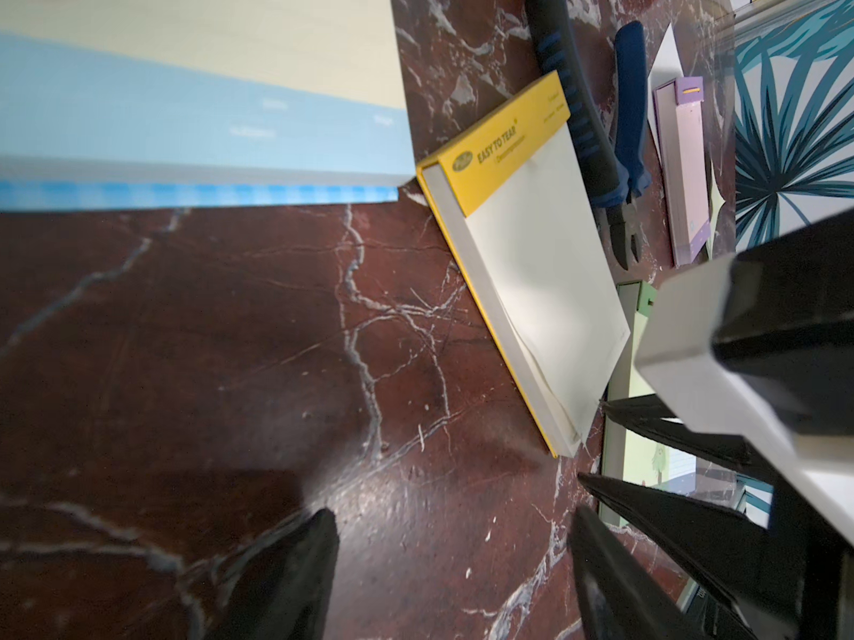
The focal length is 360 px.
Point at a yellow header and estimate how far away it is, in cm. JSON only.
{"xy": [493, 148], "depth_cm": 13.1}
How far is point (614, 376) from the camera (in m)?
0.231
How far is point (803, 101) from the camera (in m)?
0.566
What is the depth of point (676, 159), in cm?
30.5
